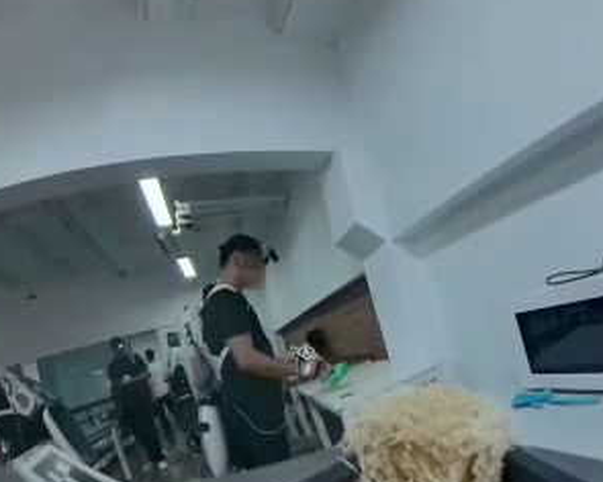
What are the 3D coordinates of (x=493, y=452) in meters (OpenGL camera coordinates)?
(0.056, -0.069, -0.071)

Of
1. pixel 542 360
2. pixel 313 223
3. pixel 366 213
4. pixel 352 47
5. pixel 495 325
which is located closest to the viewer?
pixel 542 360

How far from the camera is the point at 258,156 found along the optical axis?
1.86m

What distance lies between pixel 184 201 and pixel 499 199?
3269mm

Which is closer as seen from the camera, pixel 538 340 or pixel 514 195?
pixel 538 340

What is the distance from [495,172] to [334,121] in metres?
1.22

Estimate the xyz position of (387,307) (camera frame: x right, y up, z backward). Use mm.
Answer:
(497, -398, -1787)

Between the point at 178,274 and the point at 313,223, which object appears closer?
the point at 313,223

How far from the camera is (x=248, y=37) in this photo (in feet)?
6.76

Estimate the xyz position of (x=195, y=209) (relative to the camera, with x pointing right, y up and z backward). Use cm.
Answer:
(-114.7, 34.5, -358.2)

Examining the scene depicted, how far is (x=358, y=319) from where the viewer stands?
8.523ft

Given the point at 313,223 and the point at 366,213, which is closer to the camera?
the point at 366,213

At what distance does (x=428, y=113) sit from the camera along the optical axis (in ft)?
4.35

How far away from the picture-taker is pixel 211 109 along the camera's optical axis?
1823mm

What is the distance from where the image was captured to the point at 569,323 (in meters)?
0.43

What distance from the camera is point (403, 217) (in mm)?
1589

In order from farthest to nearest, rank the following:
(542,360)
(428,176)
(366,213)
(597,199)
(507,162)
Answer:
(366,213)
(428,176)
(507,162)
(597,199)
(542,360)

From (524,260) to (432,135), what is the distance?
27.93 inches

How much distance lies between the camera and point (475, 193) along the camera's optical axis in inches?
46.90

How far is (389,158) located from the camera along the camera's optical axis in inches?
65.47

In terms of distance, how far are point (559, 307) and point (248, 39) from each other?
234.3cm

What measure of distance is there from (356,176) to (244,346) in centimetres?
111.6

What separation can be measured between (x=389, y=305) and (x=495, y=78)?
132.2 cm
